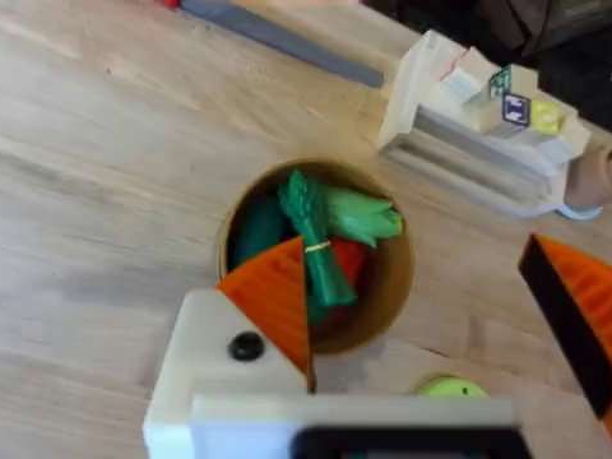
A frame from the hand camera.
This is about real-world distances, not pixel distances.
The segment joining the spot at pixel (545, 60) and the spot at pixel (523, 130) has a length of 154cm.
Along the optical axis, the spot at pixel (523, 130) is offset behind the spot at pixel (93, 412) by 9cm.
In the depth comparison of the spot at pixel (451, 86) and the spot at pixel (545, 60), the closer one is the spot at pixel (451, 86).
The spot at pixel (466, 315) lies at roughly 46cm from the camera.
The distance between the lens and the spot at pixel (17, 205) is 35cm.
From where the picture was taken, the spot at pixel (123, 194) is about 38cm away.
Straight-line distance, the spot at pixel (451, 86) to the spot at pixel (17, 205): 37cm.
